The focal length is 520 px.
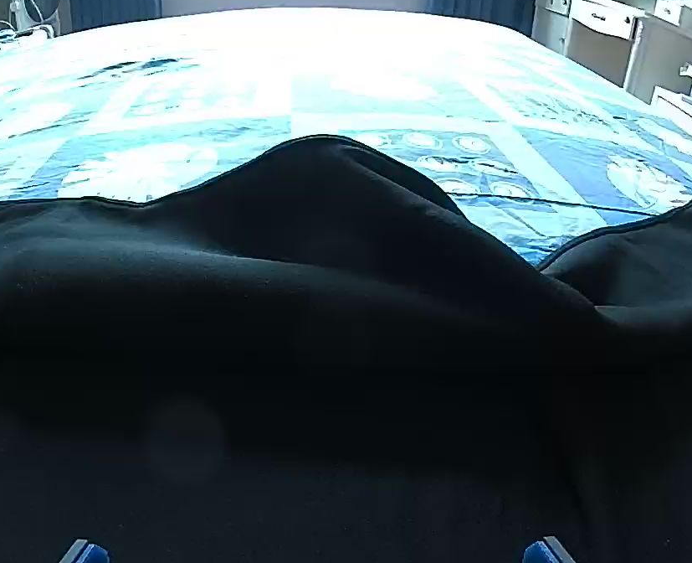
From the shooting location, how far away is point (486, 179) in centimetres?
37.7

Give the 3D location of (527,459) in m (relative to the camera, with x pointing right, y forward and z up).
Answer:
(0.067, 0.170, -0.061)

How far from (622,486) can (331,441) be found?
111 mm

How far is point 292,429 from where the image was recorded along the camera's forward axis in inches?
6.89

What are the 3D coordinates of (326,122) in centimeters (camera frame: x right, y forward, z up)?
(-1.6, 45.8, 14.7)

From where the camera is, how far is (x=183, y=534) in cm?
13.8

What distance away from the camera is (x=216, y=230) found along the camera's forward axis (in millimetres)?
252

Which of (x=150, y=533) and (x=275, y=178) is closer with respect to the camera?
(x=150, y=533)

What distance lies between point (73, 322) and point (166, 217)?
9.7 centimetres

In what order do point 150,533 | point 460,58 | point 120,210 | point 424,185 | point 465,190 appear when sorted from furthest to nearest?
point 460,58 > point 465,190 > point 120,210 > point 424,185 > point 150,533

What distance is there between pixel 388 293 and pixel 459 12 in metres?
2.94

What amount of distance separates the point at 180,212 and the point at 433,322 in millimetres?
153

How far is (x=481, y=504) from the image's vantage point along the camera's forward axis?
0.506 ft

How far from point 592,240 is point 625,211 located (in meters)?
0.10

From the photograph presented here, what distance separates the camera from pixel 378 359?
192 mm

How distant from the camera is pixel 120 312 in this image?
0.19m

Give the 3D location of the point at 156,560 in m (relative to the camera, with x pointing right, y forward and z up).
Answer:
(-0.057, 0.130, -0.082)

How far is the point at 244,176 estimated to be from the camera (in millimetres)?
248

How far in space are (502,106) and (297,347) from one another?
1.601 ft

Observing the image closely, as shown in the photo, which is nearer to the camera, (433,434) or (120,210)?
(433,434)

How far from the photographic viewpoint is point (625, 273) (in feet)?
0.91

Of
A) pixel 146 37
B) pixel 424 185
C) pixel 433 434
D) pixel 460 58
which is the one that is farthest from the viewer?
pixel 146 37
